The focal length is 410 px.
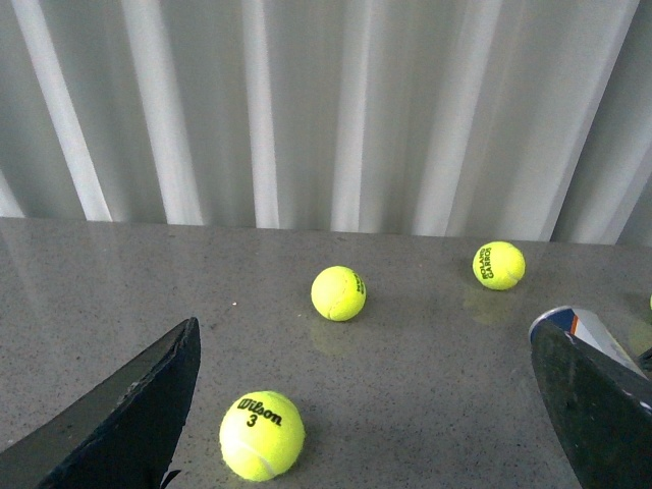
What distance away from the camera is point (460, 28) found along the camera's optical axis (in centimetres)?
54.8

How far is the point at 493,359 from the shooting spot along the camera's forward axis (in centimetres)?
47.0

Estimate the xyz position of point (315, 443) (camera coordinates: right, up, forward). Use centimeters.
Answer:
(-0.9, -17.5, 36.7)

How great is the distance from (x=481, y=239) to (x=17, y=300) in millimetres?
707

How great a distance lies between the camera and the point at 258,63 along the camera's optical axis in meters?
0.562

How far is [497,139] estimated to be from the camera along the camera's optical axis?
2.093 ft

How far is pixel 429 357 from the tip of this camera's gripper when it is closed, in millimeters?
397

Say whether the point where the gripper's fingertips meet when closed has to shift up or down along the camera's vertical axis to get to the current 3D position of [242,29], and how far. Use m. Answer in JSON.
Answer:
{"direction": "up", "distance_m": 0.321}

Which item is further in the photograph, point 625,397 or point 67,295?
point 67,295

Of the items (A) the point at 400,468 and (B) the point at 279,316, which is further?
(B) the point at 279,316

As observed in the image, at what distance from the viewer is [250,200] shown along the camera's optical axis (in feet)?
2.341

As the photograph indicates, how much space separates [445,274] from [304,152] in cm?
29.5

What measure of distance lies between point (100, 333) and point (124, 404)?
46.8 centimetres

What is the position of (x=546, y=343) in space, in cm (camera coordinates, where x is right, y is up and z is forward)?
(5.2, -2.2, 9.4)

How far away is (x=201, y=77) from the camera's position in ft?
1.962

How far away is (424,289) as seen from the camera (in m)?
0.582

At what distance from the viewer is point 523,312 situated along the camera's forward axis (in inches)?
21.68

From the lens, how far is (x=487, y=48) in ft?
1.797

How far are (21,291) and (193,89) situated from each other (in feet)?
1.194

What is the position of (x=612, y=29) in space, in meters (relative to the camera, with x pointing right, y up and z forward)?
(0.378, 0.291, 0.530)

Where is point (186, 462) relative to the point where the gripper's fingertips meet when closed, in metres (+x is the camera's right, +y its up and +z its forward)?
(-0.127, -0.160, 0.243)

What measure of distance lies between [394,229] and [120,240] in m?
0.464

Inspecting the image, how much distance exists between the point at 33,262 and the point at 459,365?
0.605 metres

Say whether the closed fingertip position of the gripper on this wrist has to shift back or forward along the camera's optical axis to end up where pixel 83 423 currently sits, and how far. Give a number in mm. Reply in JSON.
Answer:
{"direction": "back", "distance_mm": 37}

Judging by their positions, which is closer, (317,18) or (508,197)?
(317,18)

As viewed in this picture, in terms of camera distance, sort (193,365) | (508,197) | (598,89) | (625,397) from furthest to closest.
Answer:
(508,197) → (598,89) → (193,365) → (625,397)

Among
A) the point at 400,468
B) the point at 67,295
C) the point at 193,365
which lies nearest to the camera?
the point at 193,365
